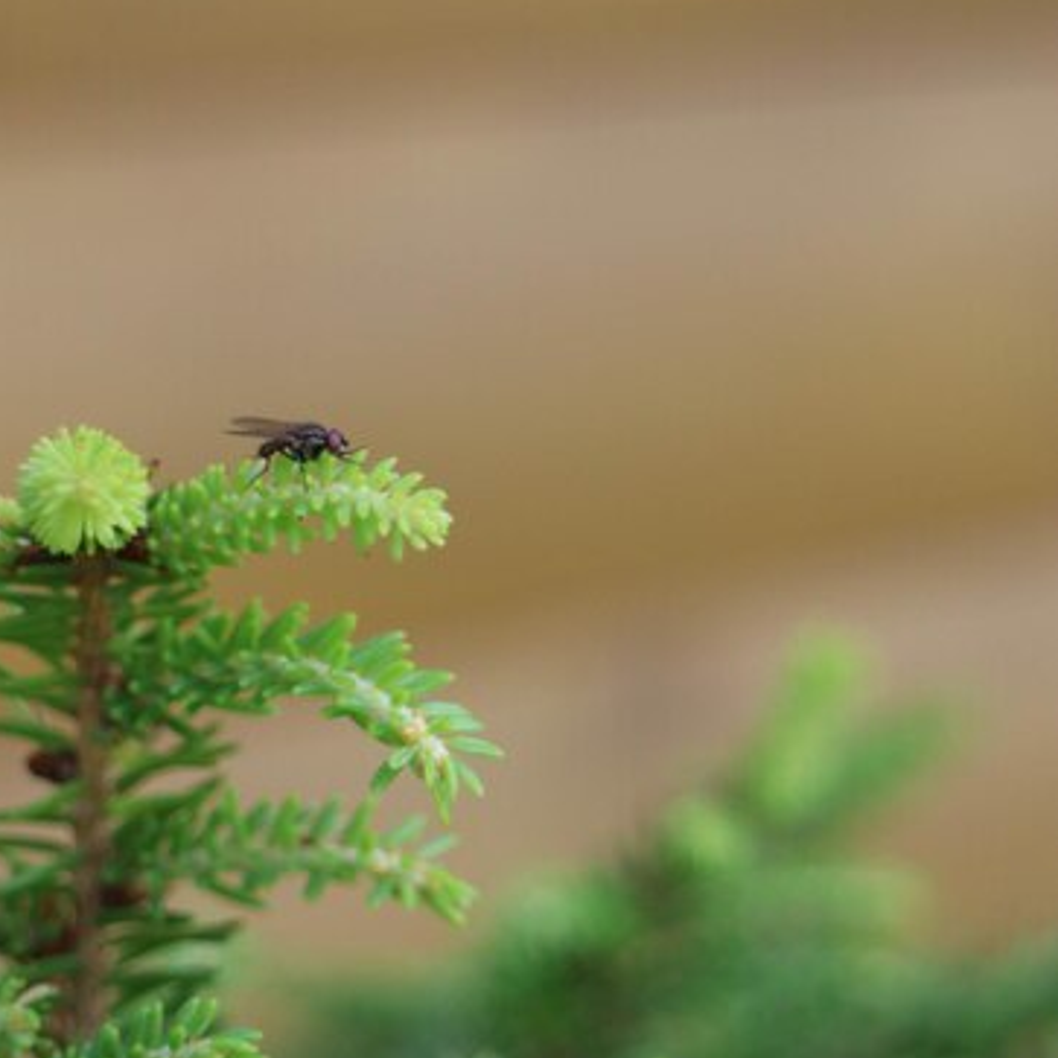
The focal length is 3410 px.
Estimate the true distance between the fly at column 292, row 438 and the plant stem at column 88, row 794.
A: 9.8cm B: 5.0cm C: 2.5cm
C
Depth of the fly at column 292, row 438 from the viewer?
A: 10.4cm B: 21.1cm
B
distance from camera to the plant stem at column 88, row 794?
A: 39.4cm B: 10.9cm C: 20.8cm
C
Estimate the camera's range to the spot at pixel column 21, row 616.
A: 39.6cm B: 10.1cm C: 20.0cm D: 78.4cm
C
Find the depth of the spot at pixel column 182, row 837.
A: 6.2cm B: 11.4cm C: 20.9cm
C
